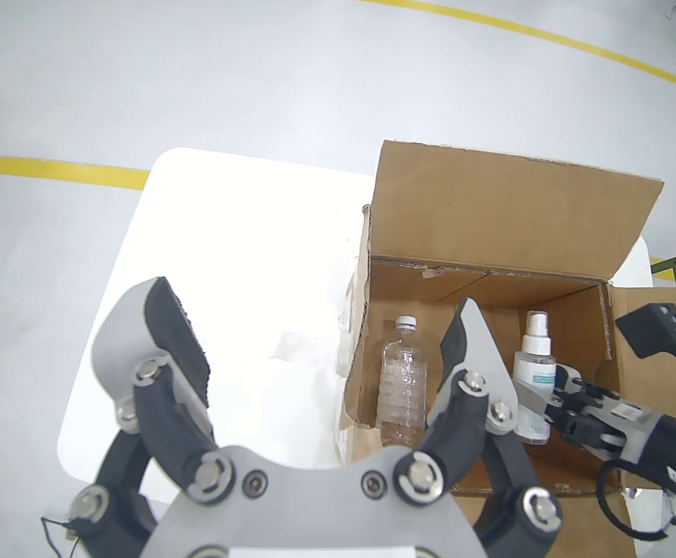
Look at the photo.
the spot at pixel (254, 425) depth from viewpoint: 15.9 inches
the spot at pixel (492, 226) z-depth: 12.0 inches
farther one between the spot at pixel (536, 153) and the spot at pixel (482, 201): the spot at pixel (536, 153)
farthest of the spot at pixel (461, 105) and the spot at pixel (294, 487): the spot at pixel (461, 105)
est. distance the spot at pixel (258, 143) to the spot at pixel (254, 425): 47.8 inches
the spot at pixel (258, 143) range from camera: 49.2 inches
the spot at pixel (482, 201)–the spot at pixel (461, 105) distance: 56.9 inches
